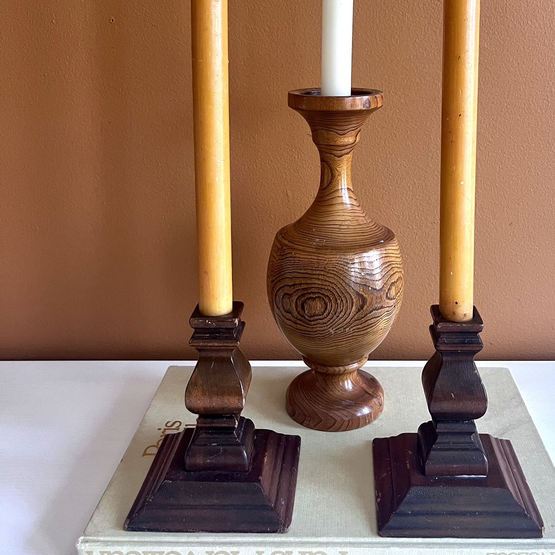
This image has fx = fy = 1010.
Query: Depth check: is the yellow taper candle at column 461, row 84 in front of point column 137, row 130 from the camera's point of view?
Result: Yes
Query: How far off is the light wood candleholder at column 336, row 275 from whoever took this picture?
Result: Its depth is about 67.0 centimeters.
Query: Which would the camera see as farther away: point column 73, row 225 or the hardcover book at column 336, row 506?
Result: My answer is point column 73, row 225.
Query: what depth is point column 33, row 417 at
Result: It's 76.3 centimeters away.
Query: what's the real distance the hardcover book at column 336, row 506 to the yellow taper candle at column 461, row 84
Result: Best guess: 27.7 centimeters.
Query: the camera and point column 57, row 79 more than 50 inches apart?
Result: No
